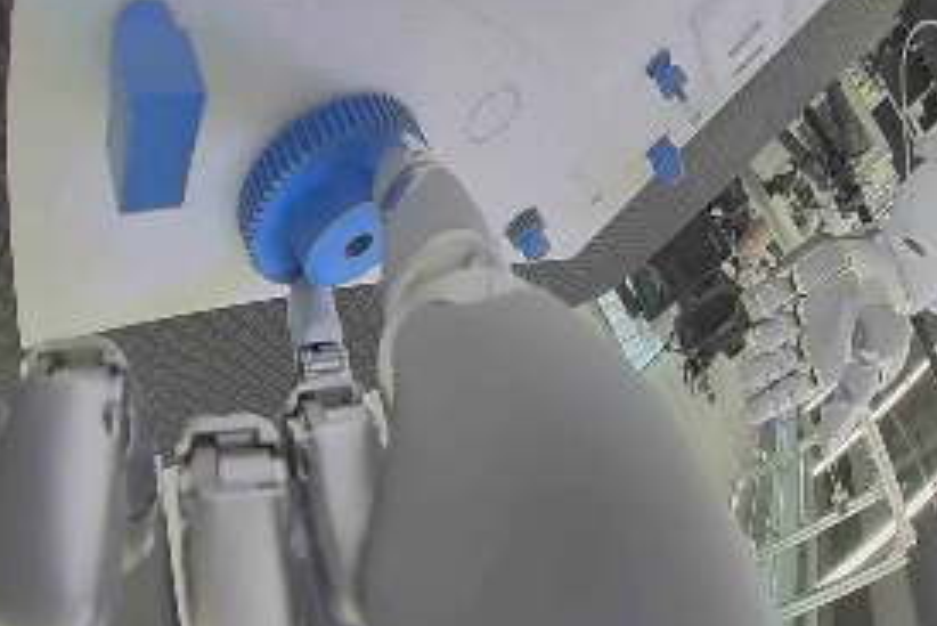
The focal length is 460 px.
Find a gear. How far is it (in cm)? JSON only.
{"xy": [309, 196], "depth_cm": 11.7}
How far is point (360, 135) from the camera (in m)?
0.112
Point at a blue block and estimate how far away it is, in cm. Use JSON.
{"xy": [155, 100], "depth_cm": 5.6}
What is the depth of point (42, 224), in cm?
8.4
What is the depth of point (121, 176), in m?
0.064
